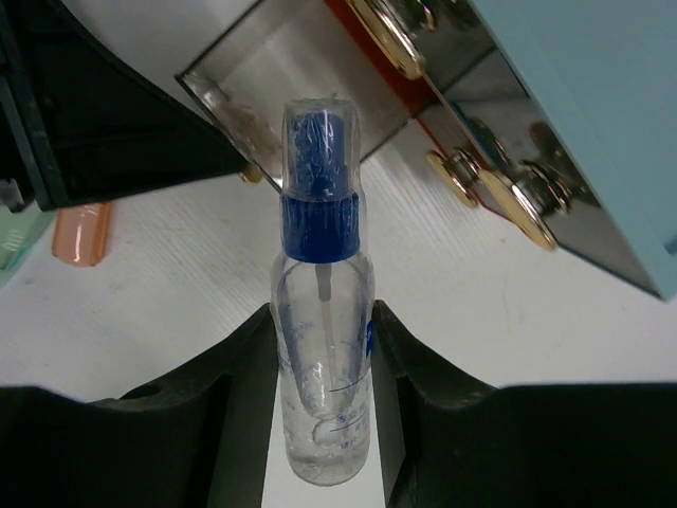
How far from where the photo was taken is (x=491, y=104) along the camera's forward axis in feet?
0.436

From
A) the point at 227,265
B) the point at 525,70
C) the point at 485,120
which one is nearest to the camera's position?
the point at 525,70

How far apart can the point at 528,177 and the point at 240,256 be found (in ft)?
0.589

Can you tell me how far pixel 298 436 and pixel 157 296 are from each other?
163 mm

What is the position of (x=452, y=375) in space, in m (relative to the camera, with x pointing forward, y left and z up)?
(0.082, -0.022, -0.023)

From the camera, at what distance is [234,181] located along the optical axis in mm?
251

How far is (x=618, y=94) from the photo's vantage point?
11.2 cm

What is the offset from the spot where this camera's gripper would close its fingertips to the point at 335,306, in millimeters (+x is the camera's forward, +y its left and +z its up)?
(-22, -4, 4)

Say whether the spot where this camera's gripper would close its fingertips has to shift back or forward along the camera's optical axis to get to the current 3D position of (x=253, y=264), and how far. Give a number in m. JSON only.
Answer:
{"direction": "forward", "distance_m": 0.120}

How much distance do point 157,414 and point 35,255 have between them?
10.34 inches

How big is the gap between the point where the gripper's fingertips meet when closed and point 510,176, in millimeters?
82

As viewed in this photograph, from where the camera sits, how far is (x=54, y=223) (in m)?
0.247

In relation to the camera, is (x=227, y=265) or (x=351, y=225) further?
(x=227, y=265)

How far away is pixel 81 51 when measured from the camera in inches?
6.01

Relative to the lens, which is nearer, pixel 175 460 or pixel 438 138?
pixel 175 460

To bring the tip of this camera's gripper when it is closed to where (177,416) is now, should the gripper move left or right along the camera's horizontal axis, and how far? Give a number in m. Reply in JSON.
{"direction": "left", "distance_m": 0.017}

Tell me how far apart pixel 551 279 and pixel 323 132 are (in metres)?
0.246

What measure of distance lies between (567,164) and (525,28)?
42 millimetres

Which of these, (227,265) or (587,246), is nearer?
(587,246)

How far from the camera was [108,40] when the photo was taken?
0.726 feet

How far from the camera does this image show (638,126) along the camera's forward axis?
0.378 ft

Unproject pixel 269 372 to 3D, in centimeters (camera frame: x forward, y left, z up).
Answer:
(11.9, 2.0, -3.3)

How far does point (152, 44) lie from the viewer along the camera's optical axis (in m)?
0.224

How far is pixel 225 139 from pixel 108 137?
1.95 inches

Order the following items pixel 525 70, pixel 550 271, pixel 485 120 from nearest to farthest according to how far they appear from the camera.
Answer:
pixel 525 70
pixel 485 120
pixel 550 271

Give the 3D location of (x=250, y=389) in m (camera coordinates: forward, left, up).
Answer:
(0.096, 0.021, -0.031)

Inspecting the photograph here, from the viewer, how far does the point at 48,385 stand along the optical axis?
283 mm
